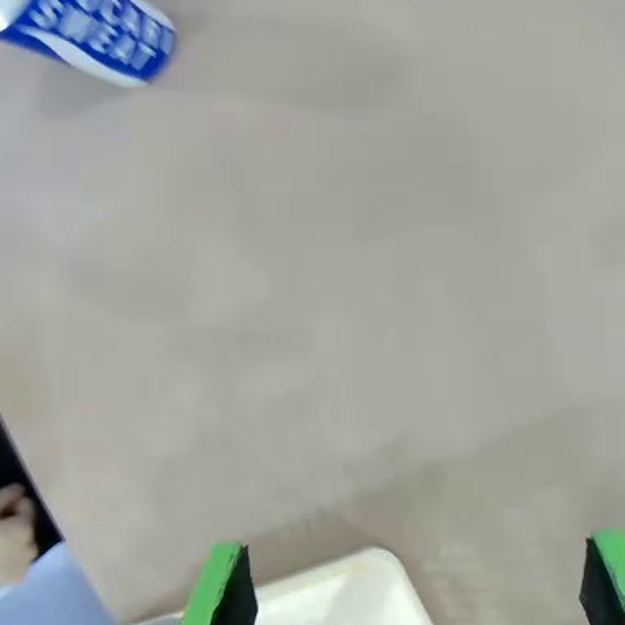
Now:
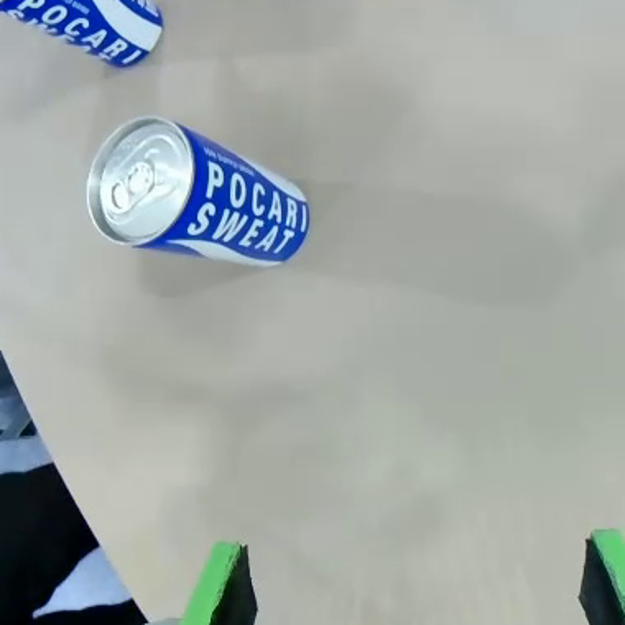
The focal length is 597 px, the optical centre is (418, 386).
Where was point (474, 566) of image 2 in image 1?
[297, 380]
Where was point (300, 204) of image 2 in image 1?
[163, 28]
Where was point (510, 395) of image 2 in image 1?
[338, 201]
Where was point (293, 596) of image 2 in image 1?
[132, 410]
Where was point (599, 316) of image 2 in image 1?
[431, 126]
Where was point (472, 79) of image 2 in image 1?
out of view
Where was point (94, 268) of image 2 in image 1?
[0, 105]
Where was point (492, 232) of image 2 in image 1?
[334, 49]
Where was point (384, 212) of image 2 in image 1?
[240, 36]
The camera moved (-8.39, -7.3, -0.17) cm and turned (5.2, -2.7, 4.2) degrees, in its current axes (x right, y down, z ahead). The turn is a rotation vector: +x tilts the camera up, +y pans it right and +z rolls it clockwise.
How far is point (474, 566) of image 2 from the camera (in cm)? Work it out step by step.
Match in image 1: (297, 380)
Lens distortion: too large to triangulate
Estimated depth ≈ 33.4 cm
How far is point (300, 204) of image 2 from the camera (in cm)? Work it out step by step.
Match in image 1: (163, 28)
Lens distortion: too large to triangulate
Estimated depth ≈ 31.2 cm
